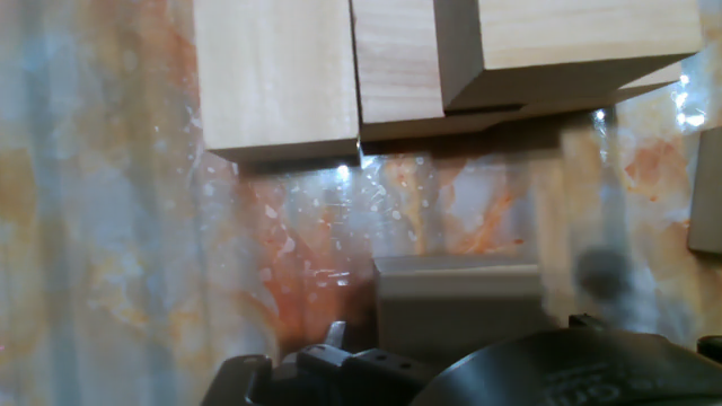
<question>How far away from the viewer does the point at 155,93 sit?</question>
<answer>roughly 9.7 in</answer>
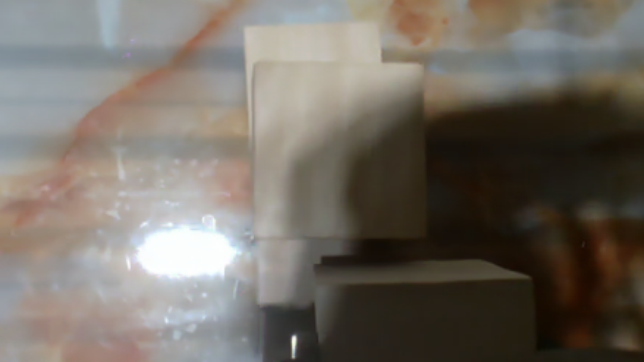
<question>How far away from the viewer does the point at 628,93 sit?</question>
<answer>roughly 14.1 in</answer>
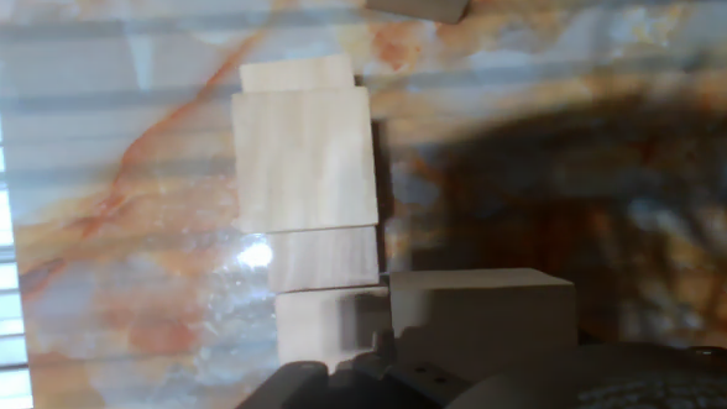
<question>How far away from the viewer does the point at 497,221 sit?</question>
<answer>roughly 14.0 in</answer>
